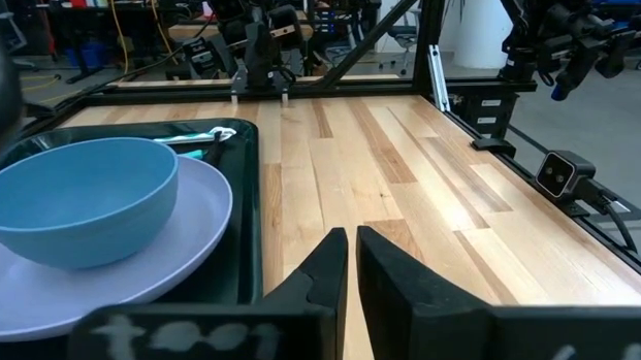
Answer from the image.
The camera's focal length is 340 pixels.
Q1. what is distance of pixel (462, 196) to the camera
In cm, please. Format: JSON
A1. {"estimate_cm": 41}

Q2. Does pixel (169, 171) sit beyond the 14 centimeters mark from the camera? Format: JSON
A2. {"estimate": true}

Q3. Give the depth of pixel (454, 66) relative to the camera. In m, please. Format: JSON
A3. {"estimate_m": 4.51}

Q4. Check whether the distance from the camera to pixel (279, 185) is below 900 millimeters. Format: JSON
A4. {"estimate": true}

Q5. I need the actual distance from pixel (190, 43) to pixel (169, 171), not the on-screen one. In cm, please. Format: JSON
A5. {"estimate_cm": 30}

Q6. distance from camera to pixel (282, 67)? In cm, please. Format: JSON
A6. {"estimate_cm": 74}

